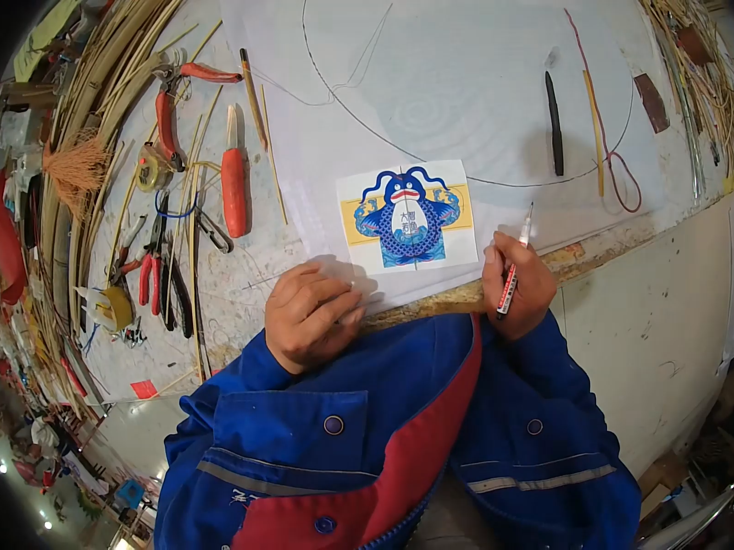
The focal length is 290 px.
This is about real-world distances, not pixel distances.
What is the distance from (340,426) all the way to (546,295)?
0.779 ft

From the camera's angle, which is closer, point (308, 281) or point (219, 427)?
point (219, 427)

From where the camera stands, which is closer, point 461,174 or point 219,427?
point 219,427

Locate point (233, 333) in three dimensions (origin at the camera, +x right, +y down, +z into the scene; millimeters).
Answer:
(-198, 85, 381)

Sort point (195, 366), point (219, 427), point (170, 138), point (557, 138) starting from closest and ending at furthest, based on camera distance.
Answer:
1. point (219, 427)
2. point (557, 138)
3. point (170, 138)
4. point (195, 366)

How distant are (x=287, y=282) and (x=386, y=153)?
0.18 metres

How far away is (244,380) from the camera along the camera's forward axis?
30.3 cm

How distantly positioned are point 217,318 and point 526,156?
471 millimetres

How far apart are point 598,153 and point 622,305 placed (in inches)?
52.20

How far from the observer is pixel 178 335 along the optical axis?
402mm

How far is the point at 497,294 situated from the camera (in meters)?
0.28

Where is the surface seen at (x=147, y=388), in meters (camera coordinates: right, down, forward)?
(-0.496, 0.251, 0.455)

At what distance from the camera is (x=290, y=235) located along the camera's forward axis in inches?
13.13

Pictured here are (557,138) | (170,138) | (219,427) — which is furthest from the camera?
(170,138)

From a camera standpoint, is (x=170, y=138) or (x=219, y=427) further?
(x=170, y=138)

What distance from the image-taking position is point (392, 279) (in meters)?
0.33

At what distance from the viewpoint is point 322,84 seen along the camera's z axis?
0.910ft

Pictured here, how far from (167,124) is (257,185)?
192mm

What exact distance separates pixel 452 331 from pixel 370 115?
0.825 feet

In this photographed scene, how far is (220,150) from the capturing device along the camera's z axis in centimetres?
30.9

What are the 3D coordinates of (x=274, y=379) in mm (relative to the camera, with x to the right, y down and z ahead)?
(-111, 123, 309)

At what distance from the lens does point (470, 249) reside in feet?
1.03

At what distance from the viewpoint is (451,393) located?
166 millimetres
